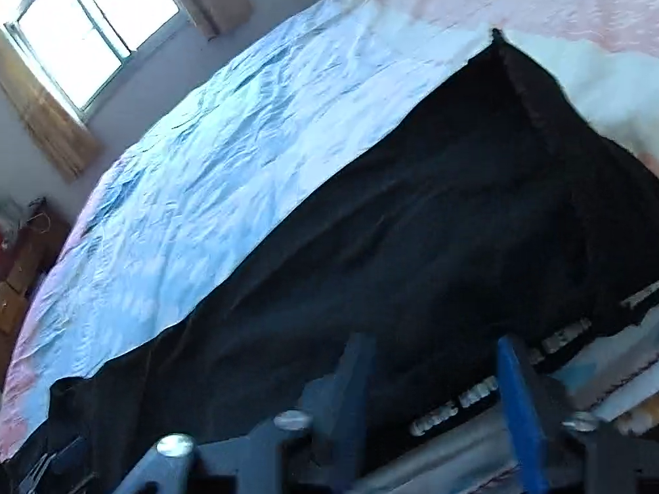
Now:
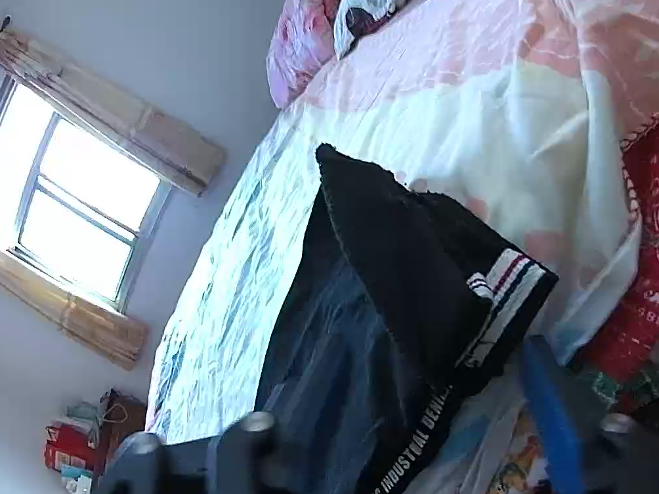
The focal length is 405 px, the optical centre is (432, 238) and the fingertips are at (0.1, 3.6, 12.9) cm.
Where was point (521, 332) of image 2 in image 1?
out of view
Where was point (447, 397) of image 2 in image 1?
[589, 328]
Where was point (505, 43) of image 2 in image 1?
out of view
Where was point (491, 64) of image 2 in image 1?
out of view
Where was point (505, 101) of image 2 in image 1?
out of view
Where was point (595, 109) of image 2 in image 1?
out of view
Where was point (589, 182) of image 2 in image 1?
out of view
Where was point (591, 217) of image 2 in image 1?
out of view
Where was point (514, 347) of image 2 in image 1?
[654, 305]
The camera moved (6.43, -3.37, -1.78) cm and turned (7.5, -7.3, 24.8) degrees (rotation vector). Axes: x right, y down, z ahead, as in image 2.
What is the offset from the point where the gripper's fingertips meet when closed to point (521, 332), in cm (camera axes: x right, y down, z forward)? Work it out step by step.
Match in image 1: out of view, so can't triangulate
Depth by eye ≈ 11.6 cm
Right of the camera = (x − centre x) × depth / focal length = (521 − 432) × 11.6 / 405 = 2.5 cm
Down from the camera = (y − centre y) × depth / focal length = (332 − 238) × 11.6 / 405 = 2.7 cm
Offset = (right, down, depth) − fingertips = (2.5, 2.7, 11.6) − (0.1, 3.6, 12.9) = (2.4, -0.9, -1.3) cm
Would closing now pinch that exact spot? maybe
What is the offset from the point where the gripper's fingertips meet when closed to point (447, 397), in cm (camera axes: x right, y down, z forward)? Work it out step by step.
Match in image 1: (589, 328)
Lens distortion: small
Corrected for the turn = (589, 328) rotated by (-7.5, 7.3, -24.8) degrees = (694, 298)
Disparity in x = 694 − 447 = 247 px
Pixels from centre = 694 − 432 = 262 px
Depth = (focal length × move right − pixels from centre × move ahead) / disparity = (405 × 6.43 − 262 × (-1.78)) / 247 = (2604.15 − (-466.36)) / 247 = 3070.51 / 247 = 12.4 cm
Right of the camera ≈ 0.5 cm
Down from the camera ≈ 5.2 cm
Offset = (right, down, depth) − fingertips = (0.5, 5.2, 12.4) − (0.1, 3.6, 12.9) = (0.4, 1.6, -0.5) cm
Would closing now pinch that exact spot? maybe
